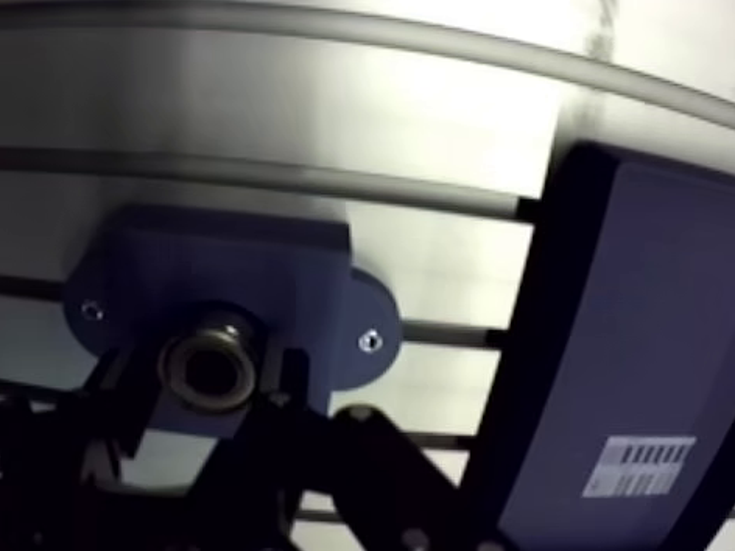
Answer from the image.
Q1. In this image, is the surface at (344, 171) over 10 centimeters away from the camera? Reply YES or NO.
A1. YES

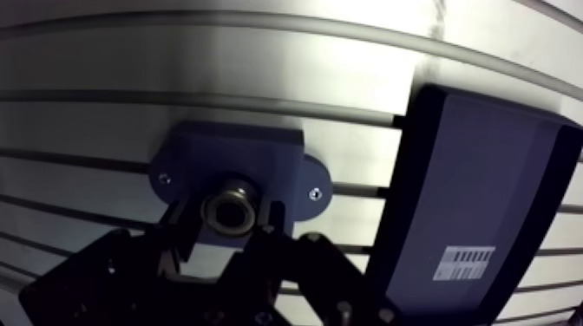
Q2. In this image, is the white barcode label seen at (462, 261) over 40 centimeters away from the camera? Reply YES or NO.
A2. NO

